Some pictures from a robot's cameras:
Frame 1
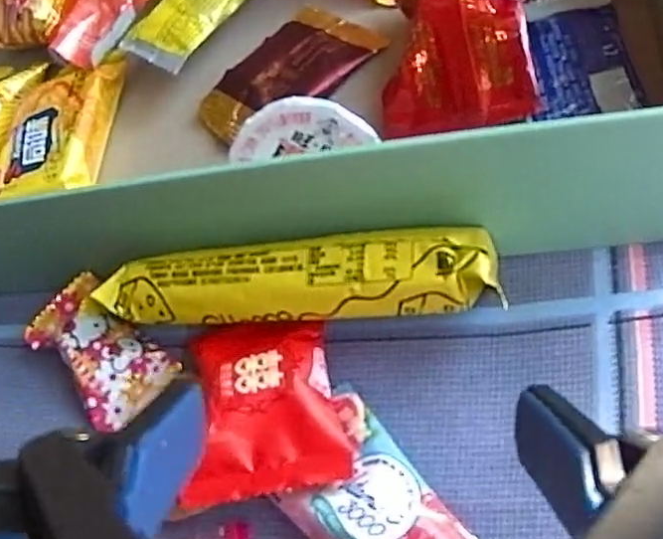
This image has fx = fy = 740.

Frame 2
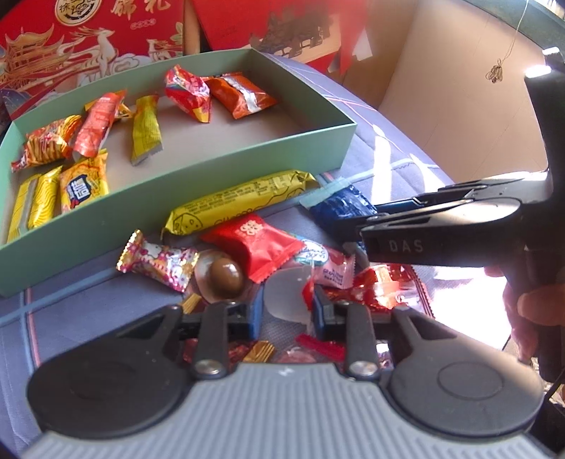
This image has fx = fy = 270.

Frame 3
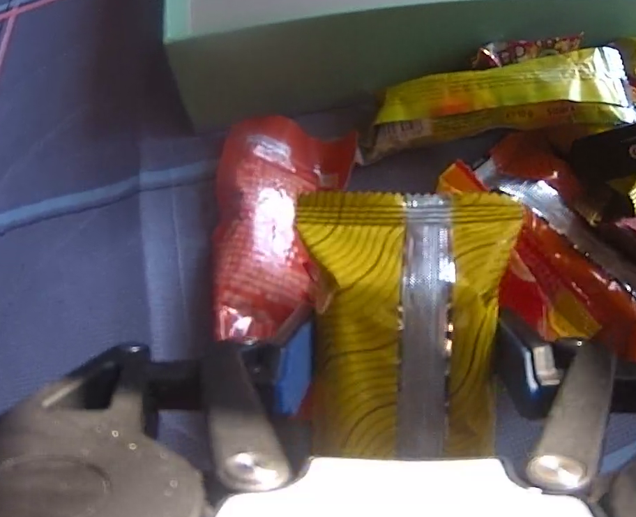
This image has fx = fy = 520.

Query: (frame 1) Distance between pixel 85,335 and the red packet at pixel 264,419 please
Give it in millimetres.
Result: approximately 84 mm
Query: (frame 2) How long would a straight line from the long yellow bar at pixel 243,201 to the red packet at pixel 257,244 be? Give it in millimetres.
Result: approximately 37 mm
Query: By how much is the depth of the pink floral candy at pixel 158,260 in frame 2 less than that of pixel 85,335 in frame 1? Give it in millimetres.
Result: 73 mm
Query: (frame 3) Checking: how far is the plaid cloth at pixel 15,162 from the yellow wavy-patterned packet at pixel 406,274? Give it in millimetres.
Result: approximately 204 mm
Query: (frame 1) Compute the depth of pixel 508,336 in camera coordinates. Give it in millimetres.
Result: approximately 212 mm
